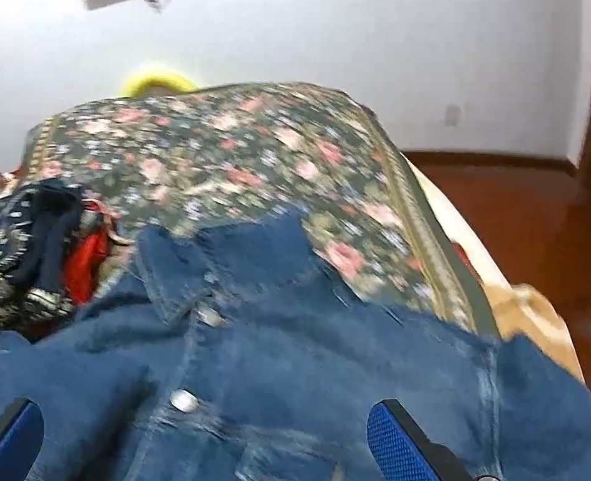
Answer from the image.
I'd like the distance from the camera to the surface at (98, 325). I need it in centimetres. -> 32 cm
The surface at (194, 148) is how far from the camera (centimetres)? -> 66 cm
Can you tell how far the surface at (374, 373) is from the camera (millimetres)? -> 300 mm
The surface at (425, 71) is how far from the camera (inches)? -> 58 in
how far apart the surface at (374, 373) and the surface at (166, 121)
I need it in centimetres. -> 63 cm
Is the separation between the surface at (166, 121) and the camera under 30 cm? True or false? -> false
